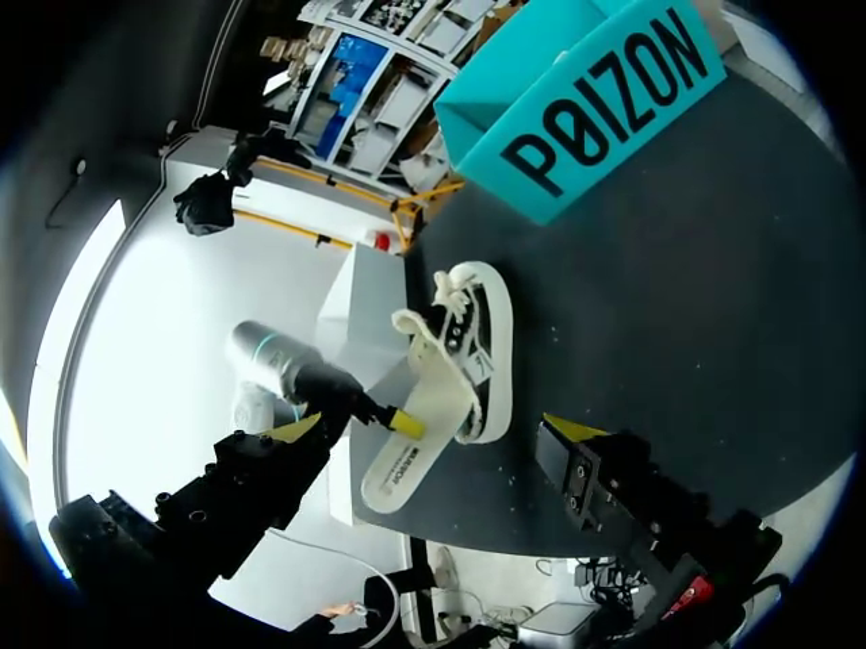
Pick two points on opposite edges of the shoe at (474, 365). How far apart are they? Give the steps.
Actual span ~ 23.2 cm
Edge pixels: (437, 274), (502, 434)
Span in the image = sqrt((502 - 437)**2 + (434 - 274)**2) = 173 px
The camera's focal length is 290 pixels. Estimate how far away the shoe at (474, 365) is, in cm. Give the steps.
Distance from the camera = focal length * actual span / span in the image = 290 * 23.2 / 173 = 38.9 cm
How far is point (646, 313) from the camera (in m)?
0.220
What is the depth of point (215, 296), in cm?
149.1
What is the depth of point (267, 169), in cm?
173.0
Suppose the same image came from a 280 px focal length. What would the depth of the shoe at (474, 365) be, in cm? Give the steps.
Distance from the camera = focal length * actual span / span in the image = 280 * 23.2 / 173 = 37.5 cm
